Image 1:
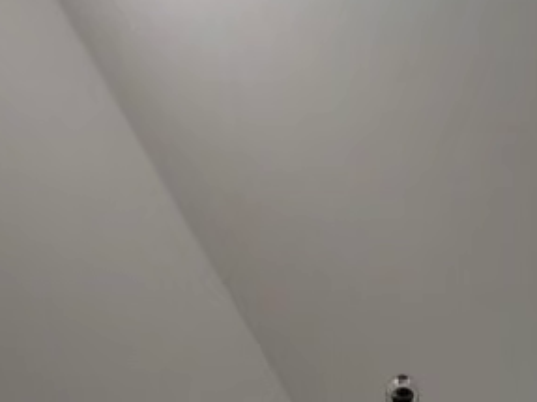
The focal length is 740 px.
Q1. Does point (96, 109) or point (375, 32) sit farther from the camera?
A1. Point (96, 109).

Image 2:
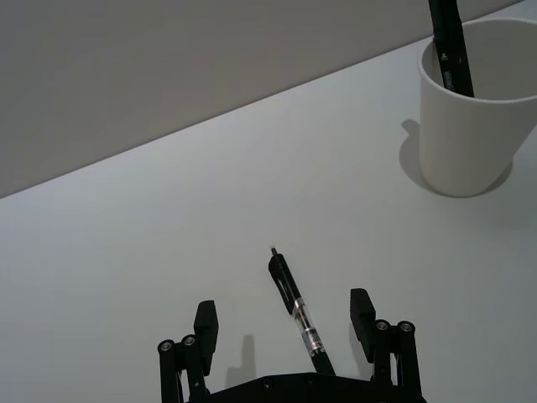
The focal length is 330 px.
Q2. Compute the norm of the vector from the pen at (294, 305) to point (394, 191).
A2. 0.135 meters.

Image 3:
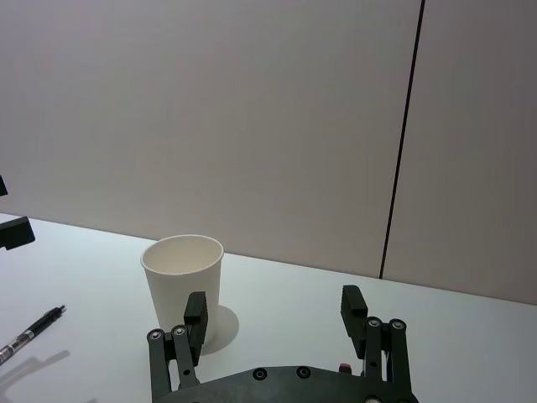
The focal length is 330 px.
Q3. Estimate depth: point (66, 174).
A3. 0.634 meters.

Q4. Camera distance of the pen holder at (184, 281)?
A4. 0.329 meters.

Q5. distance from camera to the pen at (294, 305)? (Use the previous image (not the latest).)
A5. 0.246 meters.

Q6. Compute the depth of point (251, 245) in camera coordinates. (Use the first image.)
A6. 0.898 meters.

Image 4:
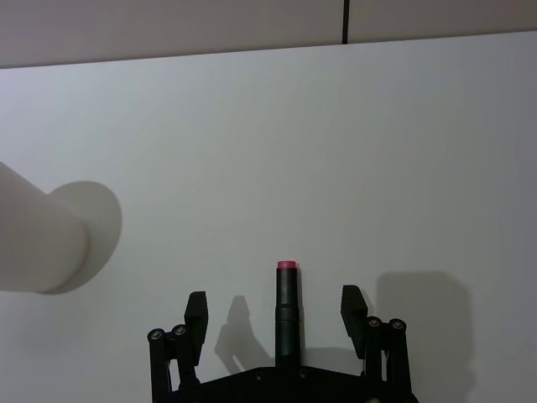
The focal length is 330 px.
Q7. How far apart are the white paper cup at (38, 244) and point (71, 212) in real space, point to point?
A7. 0.050 meters.

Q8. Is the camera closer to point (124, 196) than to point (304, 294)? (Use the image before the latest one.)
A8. Nope.

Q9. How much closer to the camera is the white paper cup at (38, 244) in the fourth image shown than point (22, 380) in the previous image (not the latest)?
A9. 0.134 meters.

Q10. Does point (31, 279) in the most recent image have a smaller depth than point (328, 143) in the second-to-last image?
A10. Yep.

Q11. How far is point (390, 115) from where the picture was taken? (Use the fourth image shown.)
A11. 0.268 meters.

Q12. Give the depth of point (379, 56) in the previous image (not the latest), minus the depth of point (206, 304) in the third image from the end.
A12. 0.245 meters.

